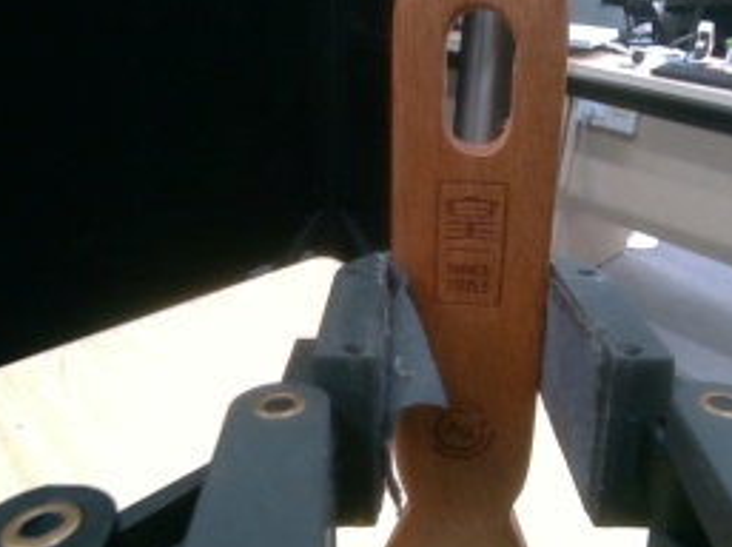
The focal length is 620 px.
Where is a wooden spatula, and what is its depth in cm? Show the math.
Pixel: (471, 192)
Opposite edges: (397, 260), (545, 267)
Size in pixels = √((545 - 397)² + (267 - 260)²) = 148 px
Physical size ≈ 2.2 cm
Depth = focal length × physical size / size in pixels = 620 × 2.2 / 148 = 9.2 cm
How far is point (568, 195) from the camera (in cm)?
146.6
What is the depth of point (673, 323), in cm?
153.0
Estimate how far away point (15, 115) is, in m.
1.12
